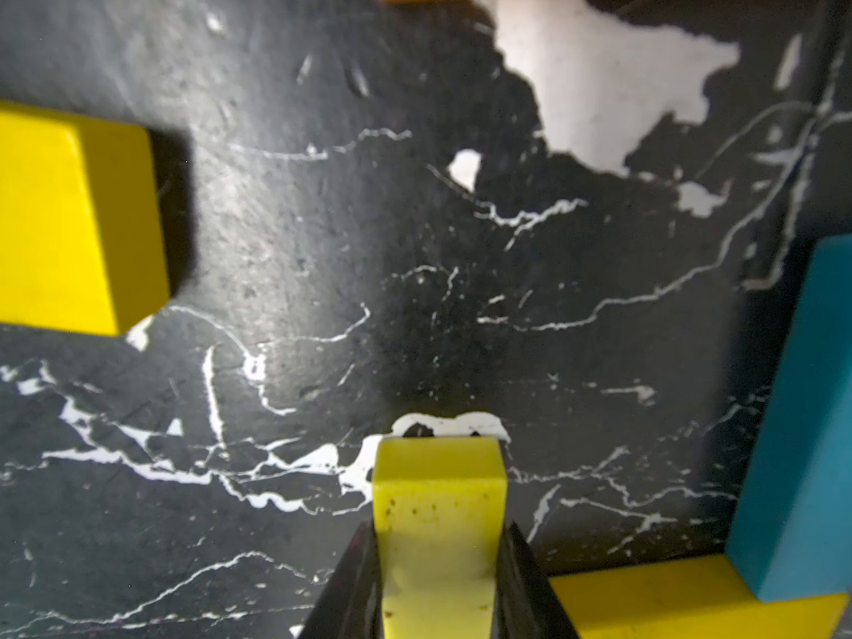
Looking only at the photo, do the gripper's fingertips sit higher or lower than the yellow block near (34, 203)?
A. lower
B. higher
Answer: A. lower
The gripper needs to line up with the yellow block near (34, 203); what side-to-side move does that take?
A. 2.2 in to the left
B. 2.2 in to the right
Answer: A. 2.2 in to the left
